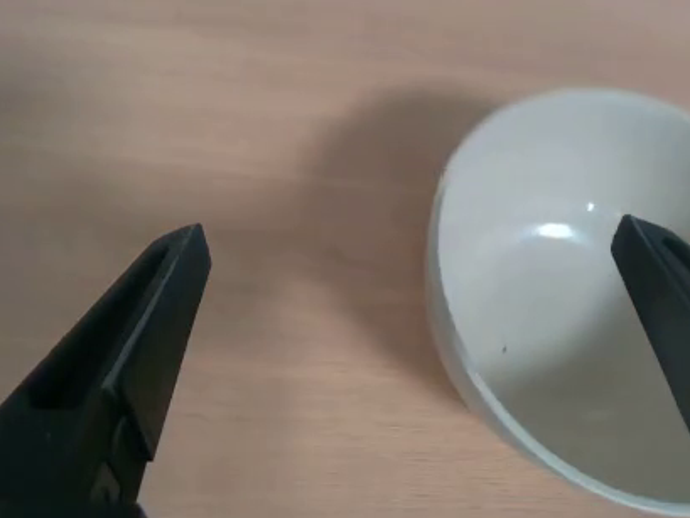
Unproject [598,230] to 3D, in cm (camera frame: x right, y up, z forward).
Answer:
(10.3, 1.2, 21.9)

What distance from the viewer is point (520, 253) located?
214 millimetres

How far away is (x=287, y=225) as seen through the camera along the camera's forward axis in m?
0.207

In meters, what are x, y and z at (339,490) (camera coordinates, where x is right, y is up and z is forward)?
(-0.001, -0.070, 0.168)

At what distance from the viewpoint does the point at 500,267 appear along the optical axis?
21.0 cm

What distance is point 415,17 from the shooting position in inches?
10.78

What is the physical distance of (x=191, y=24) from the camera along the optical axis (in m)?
0.245

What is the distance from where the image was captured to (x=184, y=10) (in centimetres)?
24.8

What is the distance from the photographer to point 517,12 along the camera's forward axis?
290 mm

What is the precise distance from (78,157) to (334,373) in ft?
0.395

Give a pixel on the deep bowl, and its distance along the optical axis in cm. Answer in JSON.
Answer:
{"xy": [576, 306], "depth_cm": 20.9}

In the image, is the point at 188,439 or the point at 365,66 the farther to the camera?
the point at 365,66

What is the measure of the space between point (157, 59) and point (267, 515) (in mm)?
180

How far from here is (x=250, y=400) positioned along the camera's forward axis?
0.576 ft

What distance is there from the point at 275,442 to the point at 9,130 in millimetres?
146

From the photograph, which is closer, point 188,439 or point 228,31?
point 188,439

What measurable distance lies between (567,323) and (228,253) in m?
0.128

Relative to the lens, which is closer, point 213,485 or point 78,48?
point 213,485
